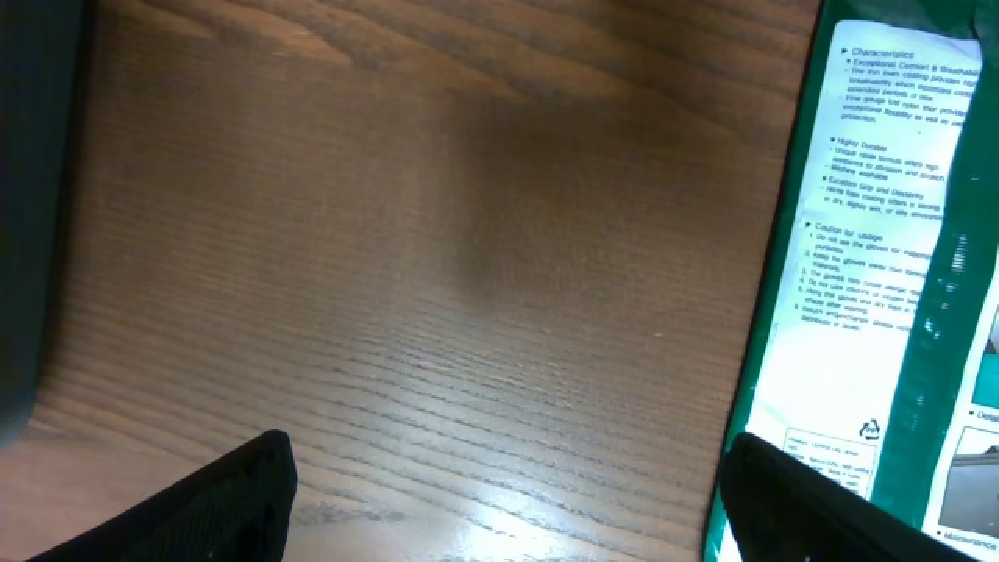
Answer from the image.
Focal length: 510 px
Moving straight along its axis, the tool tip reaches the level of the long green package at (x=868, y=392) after 8 centimetres.
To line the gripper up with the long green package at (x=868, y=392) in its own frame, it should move 14 centimetres right and 5 centimetres down.
